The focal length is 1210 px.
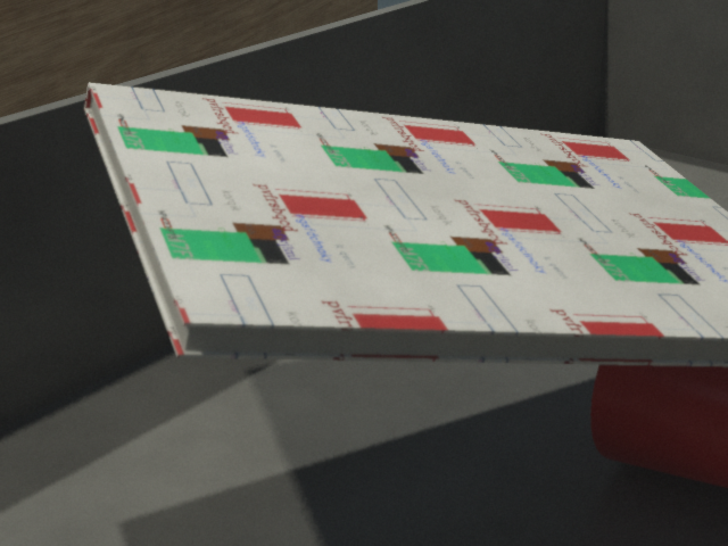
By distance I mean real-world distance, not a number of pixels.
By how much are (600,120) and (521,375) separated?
313 mm

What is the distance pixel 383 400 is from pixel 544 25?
11.71 inches

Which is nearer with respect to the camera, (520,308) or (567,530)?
(520,308)

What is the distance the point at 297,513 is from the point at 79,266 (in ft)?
0.449

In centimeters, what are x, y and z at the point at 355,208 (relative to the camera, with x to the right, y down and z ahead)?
(-0.3, -2.0, 37.3)

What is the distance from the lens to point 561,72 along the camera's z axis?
0.715 metres

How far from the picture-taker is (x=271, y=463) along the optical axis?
1.448ft

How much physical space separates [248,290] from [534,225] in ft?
0.399

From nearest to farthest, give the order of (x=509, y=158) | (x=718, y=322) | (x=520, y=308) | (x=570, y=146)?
(x=520, y=308) < (x=718, y=322) < (x=509, y=158) < (x=570, y=146)

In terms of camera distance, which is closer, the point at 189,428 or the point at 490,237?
the point at 490,237

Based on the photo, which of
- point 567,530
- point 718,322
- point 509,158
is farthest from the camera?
point 509,158

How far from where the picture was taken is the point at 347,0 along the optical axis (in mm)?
1637

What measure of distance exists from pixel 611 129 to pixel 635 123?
18 mm

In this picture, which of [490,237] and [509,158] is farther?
[509,158]

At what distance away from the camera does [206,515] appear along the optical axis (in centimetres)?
41.3

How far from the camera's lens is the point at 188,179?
14.27 inches

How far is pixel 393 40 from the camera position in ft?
1.925

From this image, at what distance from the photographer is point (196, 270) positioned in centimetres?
31.3

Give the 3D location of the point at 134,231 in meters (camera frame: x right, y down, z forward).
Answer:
(-0.065, -0.012, 0.344)

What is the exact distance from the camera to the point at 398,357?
0.317 m

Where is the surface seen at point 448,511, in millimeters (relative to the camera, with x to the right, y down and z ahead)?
(29, 81, 414)

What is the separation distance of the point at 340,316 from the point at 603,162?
0.196 meters

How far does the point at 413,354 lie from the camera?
32.0cm
